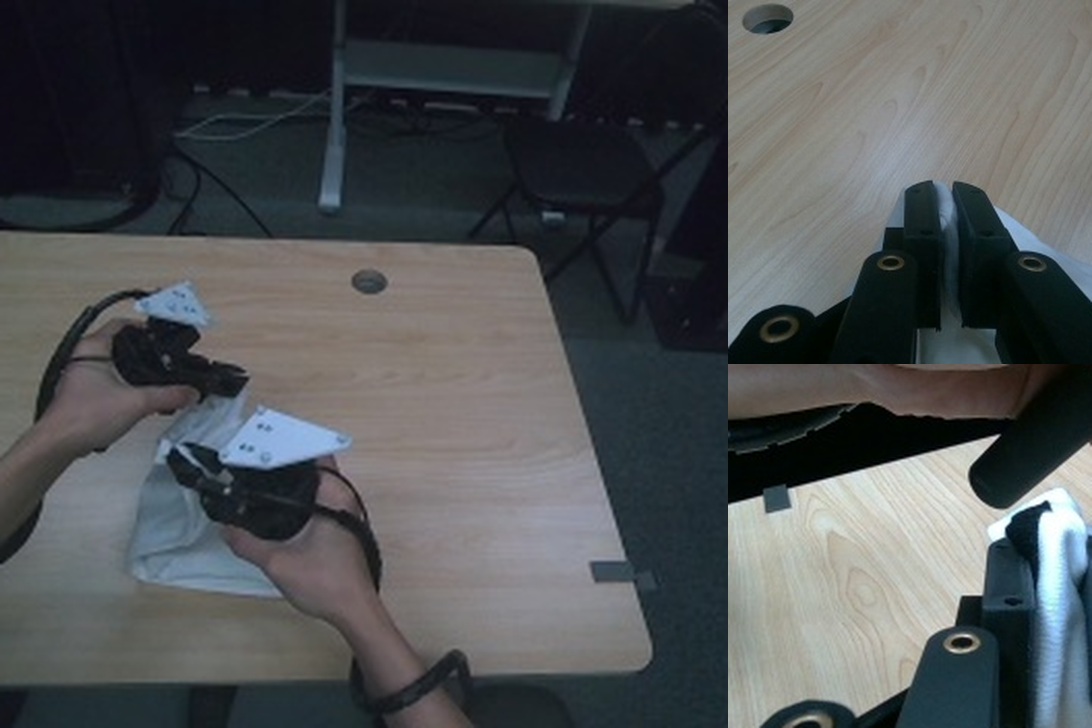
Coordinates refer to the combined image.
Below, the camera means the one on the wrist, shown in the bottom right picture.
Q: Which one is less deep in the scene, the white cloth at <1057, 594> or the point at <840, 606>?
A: white cloth at <1057, 594>
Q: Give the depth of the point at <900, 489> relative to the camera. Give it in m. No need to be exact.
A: 0.43
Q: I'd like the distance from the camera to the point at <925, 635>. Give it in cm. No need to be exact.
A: 27
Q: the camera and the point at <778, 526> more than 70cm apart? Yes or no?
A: no
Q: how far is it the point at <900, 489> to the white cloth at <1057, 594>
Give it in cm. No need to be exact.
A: 35
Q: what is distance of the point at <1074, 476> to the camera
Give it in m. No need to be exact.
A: 0.40
